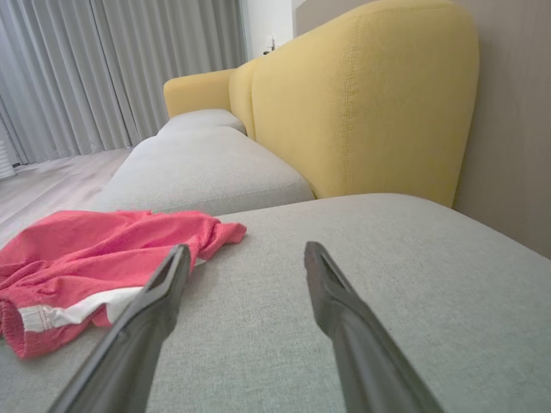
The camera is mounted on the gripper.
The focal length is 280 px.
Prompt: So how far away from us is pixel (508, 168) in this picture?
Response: 0.60 m

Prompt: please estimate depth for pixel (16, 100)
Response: 2.93 m

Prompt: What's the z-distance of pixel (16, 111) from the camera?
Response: 2.96 m

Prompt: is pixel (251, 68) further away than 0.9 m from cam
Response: yes

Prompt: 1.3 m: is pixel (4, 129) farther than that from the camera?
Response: yes

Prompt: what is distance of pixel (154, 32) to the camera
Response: 3.09 m

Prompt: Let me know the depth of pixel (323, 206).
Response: 0.48 m

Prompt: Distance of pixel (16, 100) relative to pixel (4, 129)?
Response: 0.38 m

